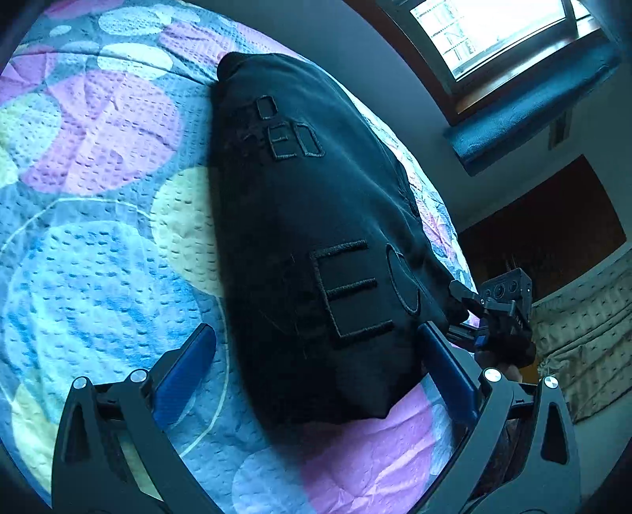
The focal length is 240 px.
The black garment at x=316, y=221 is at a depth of 4 inches.
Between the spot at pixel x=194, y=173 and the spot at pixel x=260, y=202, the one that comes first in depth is the spot at pixel x=260, y=202.
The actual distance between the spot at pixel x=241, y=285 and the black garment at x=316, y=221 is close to 2 inches.
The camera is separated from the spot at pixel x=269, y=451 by 4 inches.
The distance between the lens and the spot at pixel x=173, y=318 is 4 inches.
